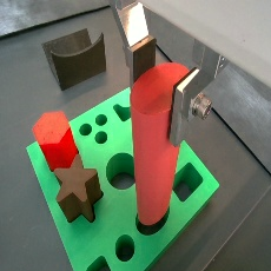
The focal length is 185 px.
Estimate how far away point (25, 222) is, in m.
0.299
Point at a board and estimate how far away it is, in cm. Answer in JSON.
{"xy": [200, 189], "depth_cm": 29.6}
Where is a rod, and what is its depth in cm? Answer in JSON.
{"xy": [153, 147], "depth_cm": 14.2}
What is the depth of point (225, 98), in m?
0.434
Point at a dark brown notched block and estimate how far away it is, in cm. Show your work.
Position in the image: (73, 57)
Opposite edges: (69, 34), (87, 77)
Size in pixels = √((87 - 69)² + (77 - 34)²) = 47 px
Actual size ≈ 11.2 cm
Depth = focal length × actual size / size in pixels = 185 × 11.2 / 47 = 44.1 cm
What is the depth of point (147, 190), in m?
0.186
